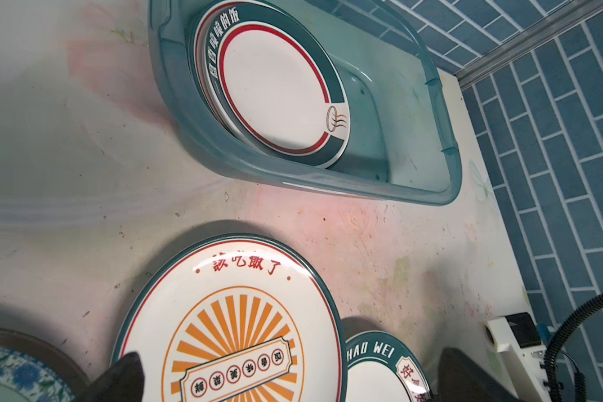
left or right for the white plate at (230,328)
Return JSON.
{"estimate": "left"}
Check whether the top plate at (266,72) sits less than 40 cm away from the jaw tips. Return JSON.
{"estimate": true}
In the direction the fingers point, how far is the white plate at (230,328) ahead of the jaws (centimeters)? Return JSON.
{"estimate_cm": 11}
